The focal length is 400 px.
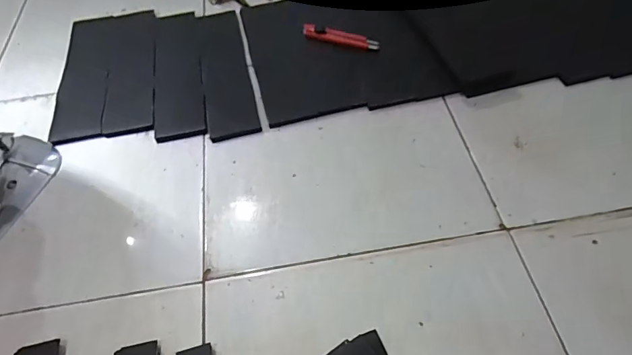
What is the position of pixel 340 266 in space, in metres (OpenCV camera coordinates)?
(0.031, 0.113, 0.507)

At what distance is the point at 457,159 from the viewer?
597 millimetres

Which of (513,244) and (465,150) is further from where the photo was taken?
(465,150)

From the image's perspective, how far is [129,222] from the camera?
569 mm

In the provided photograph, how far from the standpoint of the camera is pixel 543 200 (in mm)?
544

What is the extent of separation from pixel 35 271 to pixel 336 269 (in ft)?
1.316

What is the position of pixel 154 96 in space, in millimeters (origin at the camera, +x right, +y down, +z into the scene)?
(-277, -140, 690)

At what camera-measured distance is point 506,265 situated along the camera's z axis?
0.501m

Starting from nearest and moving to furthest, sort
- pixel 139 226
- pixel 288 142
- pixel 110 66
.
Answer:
pixel 139 226
pixel 288 142
pixel 110 66

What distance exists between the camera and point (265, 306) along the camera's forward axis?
48.9 centimetres

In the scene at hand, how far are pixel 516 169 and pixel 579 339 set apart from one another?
232 millimetres

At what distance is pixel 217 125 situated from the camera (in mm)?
648

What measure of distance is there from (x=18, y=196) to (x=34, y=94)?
238 mm

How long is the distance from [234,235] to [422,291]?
254 mm

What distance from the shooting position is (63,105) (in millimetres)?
689

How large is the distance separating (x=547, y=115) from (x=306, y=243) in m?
0.418

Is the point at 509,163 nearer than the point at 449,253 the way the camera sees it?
No

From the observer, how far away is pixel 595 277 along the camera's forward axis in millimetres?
482

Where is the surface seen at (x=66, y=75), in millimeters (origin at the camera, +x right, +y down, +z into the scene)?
(-453, -185, 728)

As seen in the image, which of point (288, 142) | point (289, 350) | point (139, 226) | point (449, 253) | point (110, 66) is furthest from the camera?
point (110, 66)

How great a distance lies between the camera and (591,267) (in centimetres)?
48.7

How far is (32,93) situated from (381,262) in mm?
694

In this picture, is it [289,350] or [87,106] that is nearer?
[289,350]
